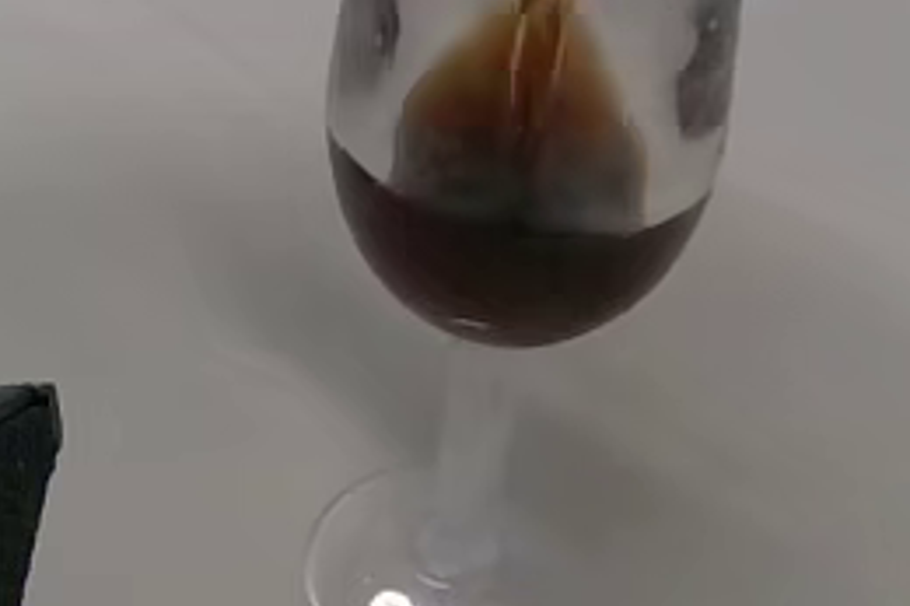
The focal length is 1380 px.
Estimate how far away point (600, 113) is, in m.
0.22
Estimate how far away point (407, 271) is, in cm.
23.9
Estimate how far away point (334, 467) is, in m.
0.35
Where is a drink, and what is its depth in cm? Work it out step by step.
Pixel: (523, 250)
Endpoints: (354, 238), (663, 278)
Apparent size = sqrt((663 - 354)^2 + (278 - 238)^2) = 312 px
Physical size: about 5.4 cm
Depth = focal length * physical size / apparent size = 1380 * 5.4 / 312 = 23.9 cm
